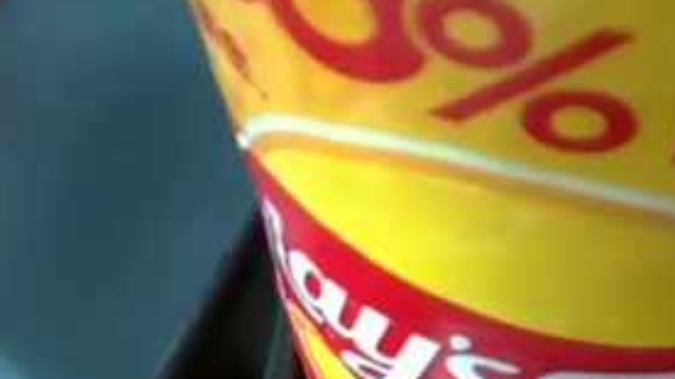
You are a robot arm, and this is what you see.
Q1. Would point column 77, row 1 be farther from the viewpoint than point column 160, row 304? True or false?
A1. true

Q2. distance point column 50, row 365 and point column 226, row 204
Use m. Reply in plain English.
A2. I get 0.074 metres.

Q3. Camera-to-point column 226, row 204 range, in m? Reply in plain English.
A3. 0.283 metres from the camera.

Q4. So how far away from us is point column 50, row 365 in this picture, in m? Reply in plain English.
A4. I'd say 0.260 metres.

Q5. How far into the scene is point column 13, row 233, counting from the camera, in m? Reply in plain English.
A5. I'd estimate 0.290 metres.

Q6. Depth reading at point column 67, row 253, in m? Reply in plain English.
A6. Approximately 0.282 metres.

